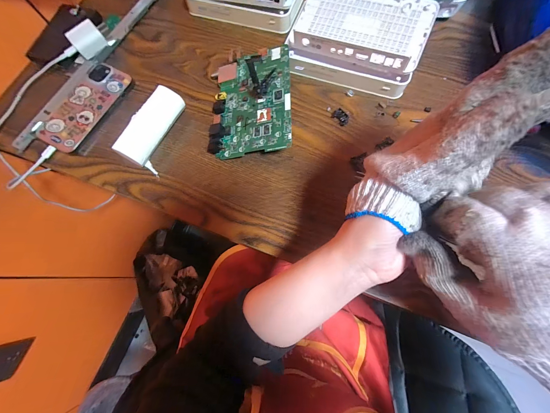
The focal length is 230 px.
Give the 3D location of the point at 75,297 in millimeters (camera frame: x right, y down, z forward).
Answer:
(-574, 262, 677)

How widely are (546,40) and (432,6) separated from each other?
287 mm

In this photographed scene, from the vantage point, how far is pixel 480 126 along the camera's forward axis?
11.5 centimetres

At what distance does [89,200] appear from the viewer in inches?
21.78

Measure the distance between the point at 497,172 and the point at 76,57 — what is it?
612 mm

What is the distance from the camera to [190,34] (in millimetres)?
375

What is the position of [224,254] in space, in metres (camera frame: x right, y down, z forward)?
(-0.091, 0.086, 0.421)

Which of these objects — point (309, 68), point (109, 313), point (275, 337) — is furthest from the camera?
point (109, 313)

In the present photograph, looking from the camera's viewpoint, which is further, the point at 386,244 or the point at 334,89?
the point at 334,89

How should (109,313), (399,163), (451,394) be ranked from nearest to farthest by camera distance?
(399,163)
(451,394)
(109,313)

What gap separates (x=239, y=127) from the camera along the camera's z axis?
0.315m

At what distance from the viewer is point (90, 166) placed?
0.315m

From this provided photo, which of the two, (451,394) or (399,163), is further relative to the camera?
(451,394)

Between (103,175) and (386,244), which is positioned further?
(103,175)

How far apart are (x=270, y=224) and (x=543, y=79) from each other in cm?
23.8

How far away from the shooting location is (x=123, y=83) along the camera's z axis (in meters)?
0.341

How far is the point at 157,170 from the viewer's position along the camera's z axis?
1.020 ft

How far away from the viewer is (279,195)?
0.976ft

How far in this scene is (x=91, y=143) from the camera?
0.328 metres

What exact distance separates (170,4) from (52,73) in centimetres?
21.2

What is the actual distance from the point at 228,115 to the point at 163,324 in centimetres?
58.8

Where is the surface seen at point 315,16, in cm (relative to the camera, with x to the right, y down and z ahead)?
(5.9, -27.7, 34.2)

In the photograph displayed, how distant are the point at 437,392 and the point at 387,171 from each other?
1.675 ft
